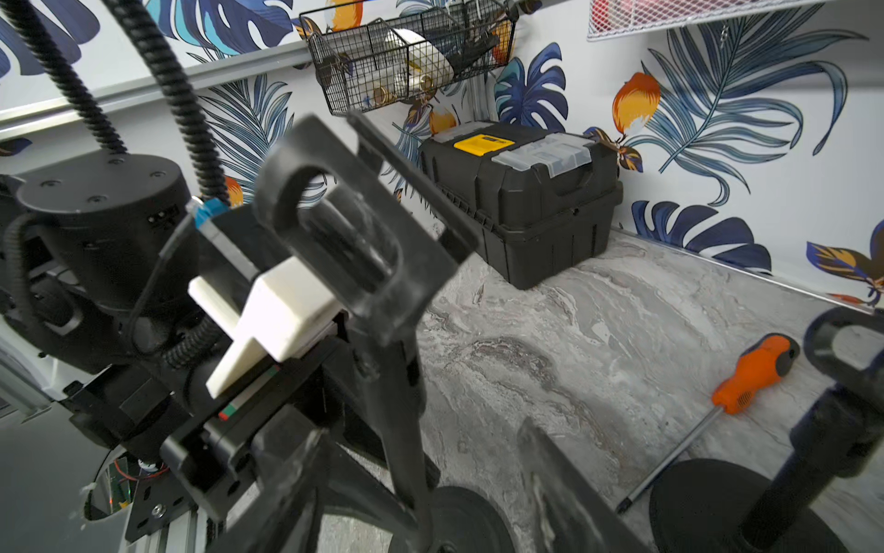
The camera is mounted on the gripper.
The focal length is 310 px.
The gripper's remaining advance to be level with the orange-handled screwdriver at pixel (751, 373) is one hundred seventy-four millimetres.
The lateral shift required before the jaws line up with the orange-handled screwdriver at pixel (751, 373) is three hundred twenty-one millimetres right.
